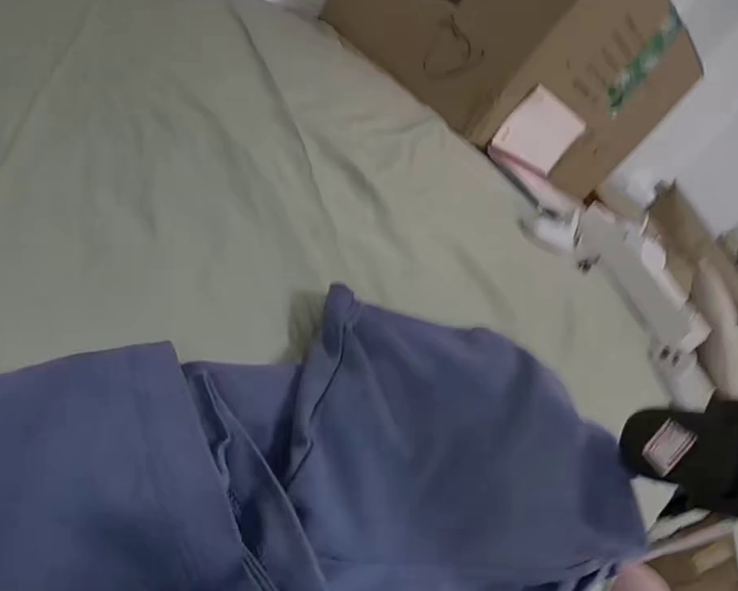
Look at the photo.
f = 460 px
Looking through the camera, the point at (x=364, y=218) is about 35.6 cm away.
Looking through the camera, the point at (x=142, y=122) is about 30.4 cm away.
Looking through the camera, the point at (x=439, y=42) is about 81.1 cm away.
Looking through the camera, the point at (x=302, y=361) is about 22.1 cm away.
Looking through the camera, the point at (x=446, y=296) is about 34.5 cm away.
